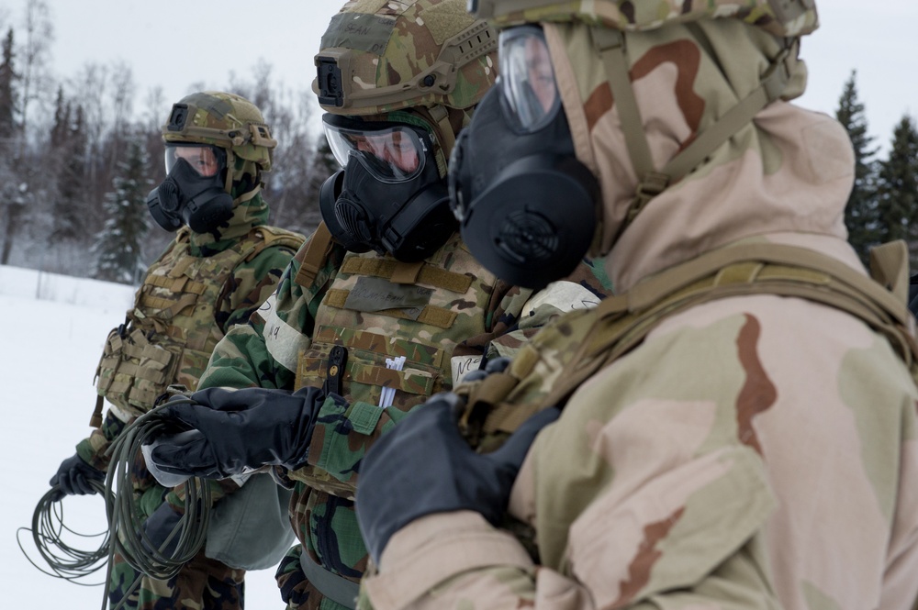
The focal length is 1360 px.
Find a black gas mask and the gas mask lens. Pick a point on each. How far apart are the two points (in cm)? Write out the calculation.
Black gas mask: pixel (522, 172), depth ≈ 122.6 cm
Gas mask lens: pixel (527, 78), depth ≈ 123.9 cm
Offset across the image ≈ 8.8 cm
Depth offset = 123.9 - 122.6 = 1.3 cm
Distance = sqrt(offset across the image^2 + depth offset^2) = sqrt(8.8^2 + 1.3^2) = 8.9 cm
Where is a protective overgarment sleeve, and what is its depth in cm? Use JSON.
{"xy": [272, 332], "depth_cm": 185.9}
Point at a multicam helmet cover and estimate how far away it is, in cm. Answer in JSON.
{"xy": [221, 126], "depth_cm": 279.9}
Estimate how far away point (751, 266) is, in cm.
113.3
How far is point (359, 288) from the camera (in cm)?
181.0
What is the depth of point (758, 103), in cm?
118.4
